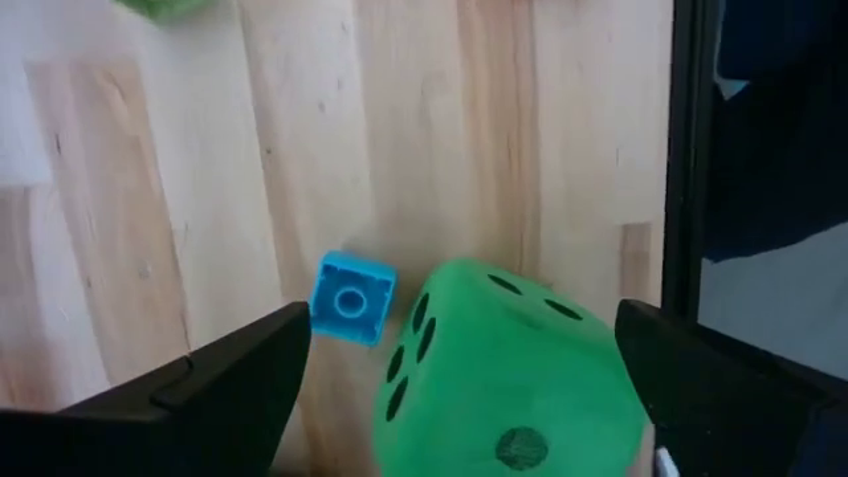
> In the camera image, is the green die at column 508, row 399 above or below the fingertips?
below
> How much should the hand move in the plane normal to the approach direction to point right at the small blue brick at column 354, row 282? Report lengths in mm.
41 left, 22 down
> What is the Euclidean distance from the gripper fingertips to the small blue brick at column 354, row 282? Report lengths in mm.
82
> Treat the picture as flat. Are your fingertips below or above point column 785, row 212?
below
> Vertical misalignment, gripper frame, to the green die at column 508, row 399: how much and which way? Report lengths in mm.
37 down
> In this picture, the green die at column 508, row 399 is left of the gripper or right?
right
